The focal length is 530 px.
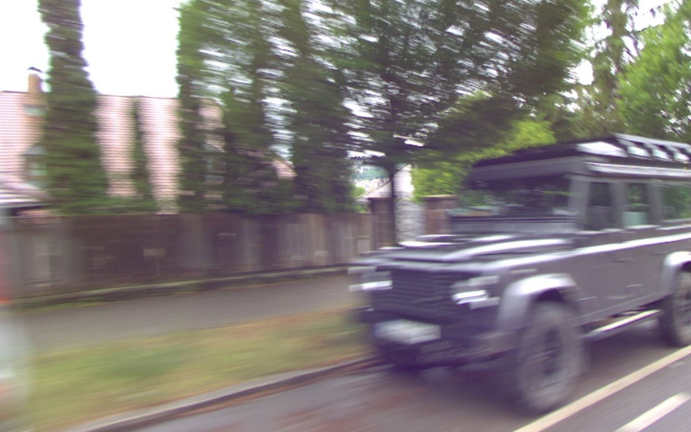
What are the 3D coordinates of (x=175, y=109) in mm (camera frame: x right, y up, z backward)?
(-2936, 1794, -9354)

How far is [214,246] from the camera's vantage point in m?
9.99

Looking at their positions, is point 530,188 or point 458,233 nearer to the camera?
point 458,233

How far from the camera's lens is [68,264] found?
782 centimetres

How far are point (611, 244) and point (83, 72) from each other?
7.64 m

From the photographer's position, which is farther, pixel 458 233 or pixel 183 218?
pixel 183 218

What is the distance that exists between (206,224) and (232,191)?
728 mm

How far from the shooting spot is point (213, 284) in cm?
901

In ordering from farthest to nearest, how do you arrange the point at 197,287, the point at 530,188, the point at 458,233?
the point at 197,287 → the point at 530,188 → the point at 458,233

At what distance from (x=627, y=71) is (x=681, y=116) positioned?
294 cm

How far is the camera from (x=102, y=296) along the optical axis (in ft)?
26.2

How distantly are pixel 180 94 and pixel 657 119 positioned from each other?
46.6 feet

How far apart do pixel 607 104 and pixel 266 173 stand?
53.3 feet

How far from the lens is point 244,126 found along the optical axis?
22.2ft

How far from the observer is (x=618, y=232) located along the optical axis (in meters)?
4.81

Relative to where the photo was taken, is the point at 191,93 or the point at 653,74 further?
the point at 653,74

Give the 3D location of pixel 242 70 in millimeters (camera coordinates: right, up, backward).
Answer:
(-1095, 1492, -5660)

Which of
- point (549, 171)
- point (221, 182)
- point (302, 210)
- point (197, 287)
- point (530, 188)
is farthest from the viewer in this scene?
point (302, 210)

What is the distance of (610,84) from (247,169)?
16339 millimetres

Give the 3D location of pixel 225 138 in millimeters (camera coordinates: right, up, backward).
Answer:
(-2111, 1329, -9478)

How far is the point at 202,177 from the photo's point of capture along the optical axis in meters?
9.18

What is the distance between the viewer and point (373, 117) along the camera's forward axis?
6312 mm

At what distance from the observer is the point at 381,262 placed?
183 inches
